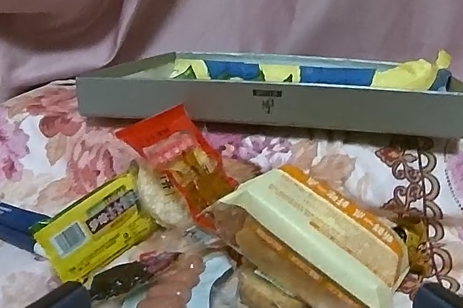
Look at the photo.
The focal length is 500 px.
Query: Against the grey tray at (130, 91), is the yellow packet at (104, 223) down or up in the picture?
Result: down
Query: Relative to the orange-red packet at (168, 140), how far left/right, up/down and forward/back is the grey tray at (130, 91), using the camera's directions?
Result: left by 1.5 inches, up by 1.7 inches, forward by 0.9 inches
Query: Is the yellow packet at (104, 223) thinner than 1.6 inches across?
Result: no
